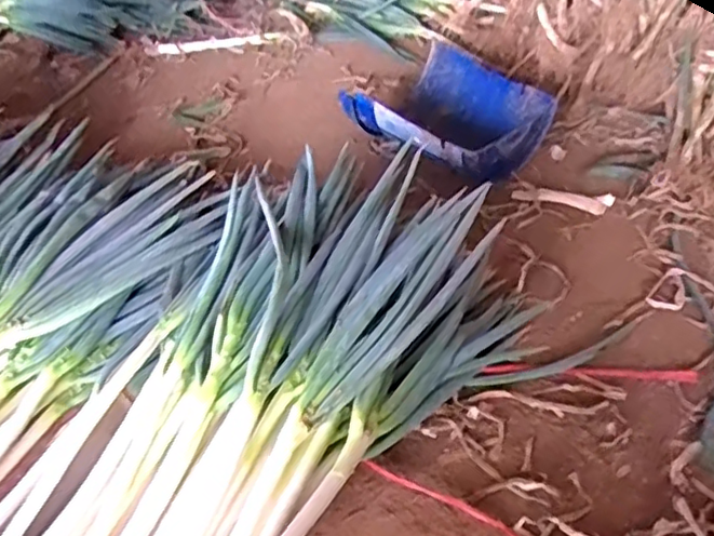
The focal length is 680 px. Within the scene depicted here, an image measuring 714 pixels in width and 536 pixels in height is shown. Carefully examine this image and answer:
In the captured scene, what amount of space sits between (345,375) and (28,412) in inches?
20.72

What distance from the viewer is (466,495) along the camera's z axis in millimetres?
922

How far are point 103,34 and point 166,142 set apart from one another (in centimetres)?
75.0

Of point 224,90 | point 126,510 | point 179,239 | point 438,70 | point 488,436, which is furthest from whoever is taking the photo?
point 224,90

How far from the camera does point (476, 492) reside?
36.37 inches

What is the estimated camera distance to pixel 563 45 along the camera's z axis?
1.754 m

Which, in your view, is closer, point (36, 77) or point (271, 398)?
point (271, 398)

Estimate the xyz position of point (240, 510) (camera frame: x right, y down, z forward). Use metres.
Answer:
(-0.133, 0.276, 0.769)

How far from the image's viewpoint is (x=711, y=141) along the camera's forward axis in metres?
1.554

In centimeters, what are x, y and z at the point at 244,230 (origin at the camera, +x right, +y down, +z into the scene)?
(-17.8, -5.9, 107.0)

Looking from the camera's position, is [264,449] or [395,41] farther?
[395,41]

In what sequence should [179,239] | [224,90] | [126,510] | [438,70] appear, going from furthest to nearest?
[224,90], [438,70], [179,239], [126,510]

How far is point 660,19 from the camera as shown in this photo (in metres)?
1.806

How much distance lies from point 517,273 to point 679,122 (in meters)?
0.704

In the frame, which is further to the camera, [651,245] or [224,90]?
[224,90]

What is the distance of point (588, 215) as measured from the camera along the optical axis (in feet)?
4.519

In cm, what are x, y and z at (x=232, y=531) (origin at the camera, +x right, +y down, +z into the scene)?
(-13.8, 29.1, 75.0)

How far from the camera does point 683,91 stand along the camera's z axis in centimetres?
166.8

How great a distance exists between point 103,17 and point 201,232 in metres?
1.430

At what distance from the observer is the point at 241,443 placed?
0.824 meters

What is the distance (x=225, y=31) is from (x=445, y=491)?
1875mm

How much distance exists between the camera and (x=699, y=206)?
137.4 centimetres

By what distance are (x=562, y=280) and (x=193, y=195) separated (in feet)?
2.360
